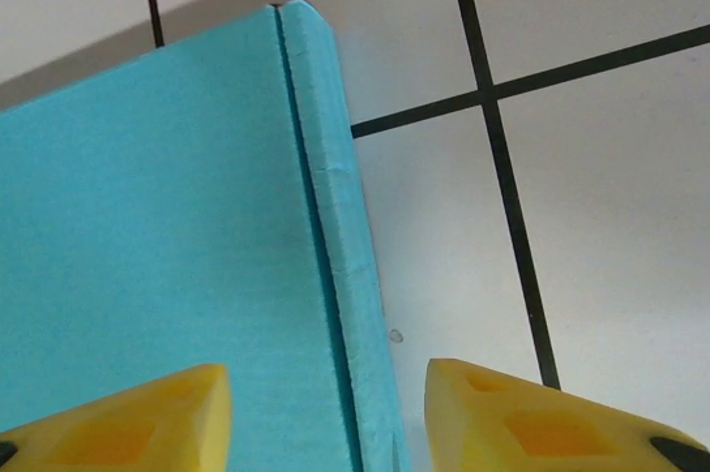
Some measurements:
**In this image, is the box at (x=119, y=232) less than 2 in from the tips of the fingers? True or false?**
False

